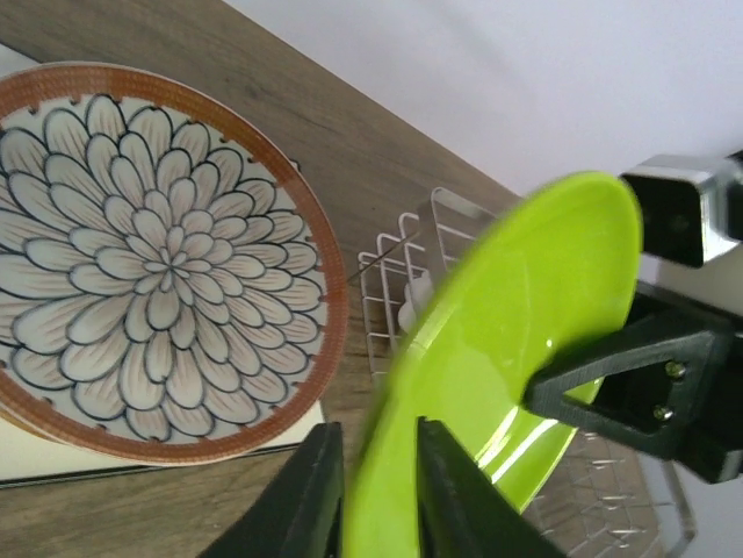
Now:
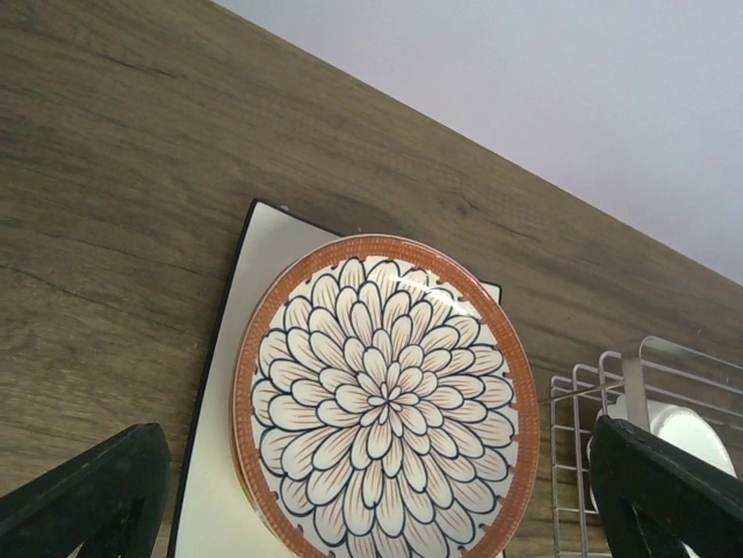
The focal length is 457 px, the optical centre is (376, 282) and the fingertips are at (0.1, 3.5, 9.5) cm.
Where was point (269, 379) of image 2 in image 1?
out of view
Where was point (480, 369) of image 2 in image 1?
[280, 236]
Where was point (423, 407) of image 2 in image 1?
[217, 275]
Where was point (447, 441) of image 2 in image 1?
[250, 310]
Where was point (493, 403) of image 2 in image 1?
[298, 269]
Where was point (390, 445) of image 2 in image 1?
[179, 315]
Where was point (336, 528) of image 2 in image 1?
[108, 403]
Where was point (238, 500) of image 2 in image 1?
out of view
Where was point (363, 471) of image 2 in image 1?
[145, 343]
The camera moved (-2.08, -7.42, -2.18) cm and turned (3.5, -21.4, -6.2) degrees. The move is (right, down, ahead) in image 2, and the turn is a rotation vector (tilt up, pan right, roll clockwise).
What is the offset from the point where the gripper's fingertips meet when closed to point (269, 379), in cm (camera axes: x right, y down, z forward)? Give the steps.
Same point in image 1: out of view, so can't triangulate
Depth by eye ≈ 24.6 cm
Right of the camera = (x − centre x) × depth / focal length = (269 − 376) × 24.6 / 457 = -5.8 cm
Down from the camera = (y − centre y) × depth / focal length = (379 − 282) × 24.6 / 457 = 5.2 cm
Offset = (right, down, depth) − fingertips = (-5.8, 5.2, 24.6) − (0.1, 3.5, 9.5) = (-5.9, 1.7, 15.1) cm
Would the fingertips close on that exact spot? no
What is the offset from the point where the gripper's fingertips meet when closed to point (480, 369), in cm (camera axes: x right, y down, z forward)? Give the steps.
Same point in image 1: (280, 236)
Lens distortion: small
With the camera's turn undone = (280, 236) rotated by (-3.5, 21.4, 6.2) degrees = (457, 264)
Disparity in y = 264 − 369 = -105 px
Pixels from centre = 264 − 282 = -18 px
Depth = (focal length × move down − pixels from centre × move ahead) / disparity = (457 × (-7.42) − (-18) × (-2.18)) / (-105) = (-3390.94 − 39.24) / (-105) = -3430.18 / (-105) = 32.7 cm
Right of the camera = (x − centre x) × depth / focal length = (480 − 376) × 32.7 / 457 = 7.4 cm
Down from the camera = (y − centre y) × depth / focal length = (369 − 282) × 32.7 / 457 = 6.2 cm
Offset = (right, down, depth) − fingertips = (7.4, 6.2, 32.7) − (0.1, 3.5, 9.5) = (7.3, 2.7, 23.2) cm
Would the fingertips close on that exact spot? no
